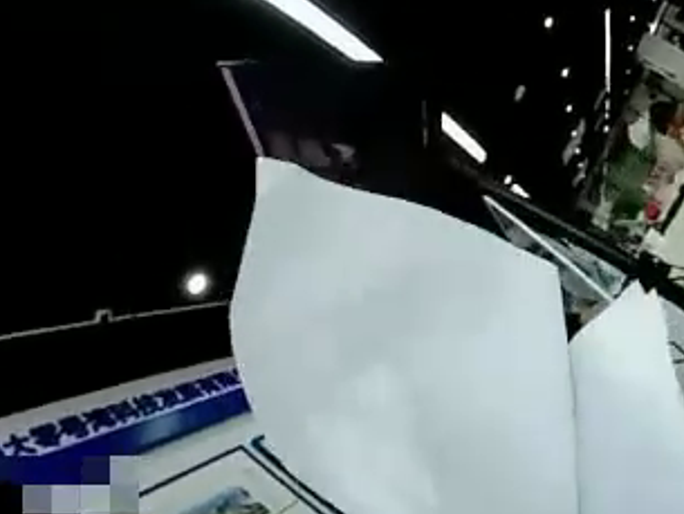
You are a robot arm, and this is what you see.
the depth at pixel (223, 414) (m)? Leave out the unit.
2.29
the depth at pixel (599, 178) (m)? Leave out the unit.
4.98
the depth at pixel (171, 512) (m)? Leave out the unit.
1.55
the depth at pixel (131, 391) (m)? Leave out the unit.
2.15
